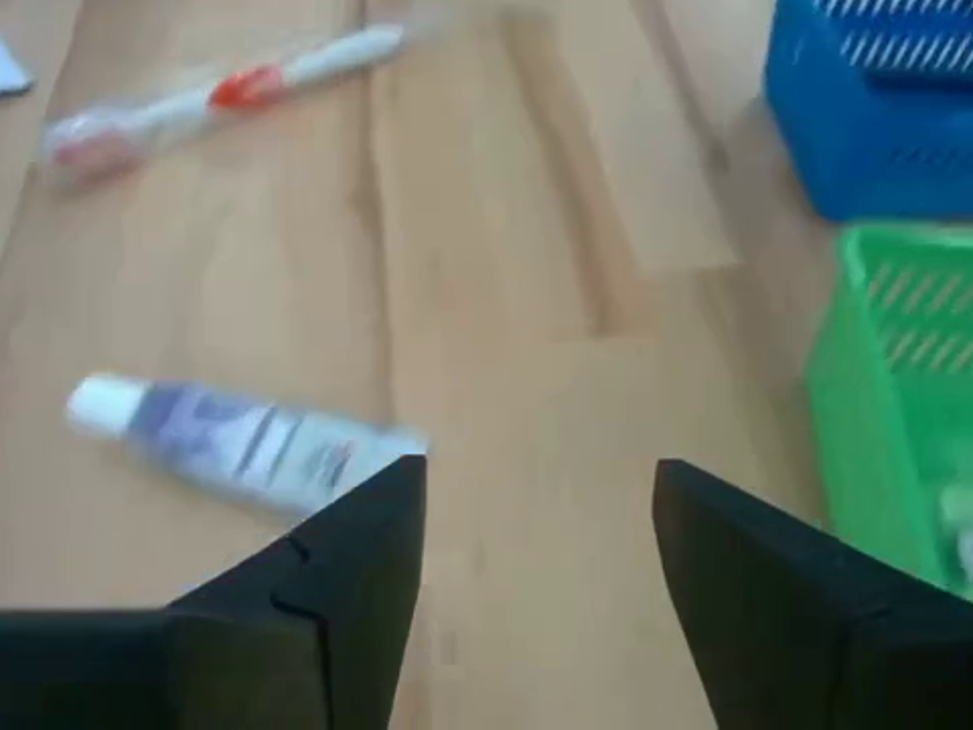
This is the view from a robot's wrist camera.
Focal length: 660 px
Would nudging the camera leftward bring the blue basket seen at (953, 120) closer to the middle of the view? No
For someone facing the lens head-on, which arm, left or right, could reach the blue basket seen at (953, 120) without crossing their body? Left
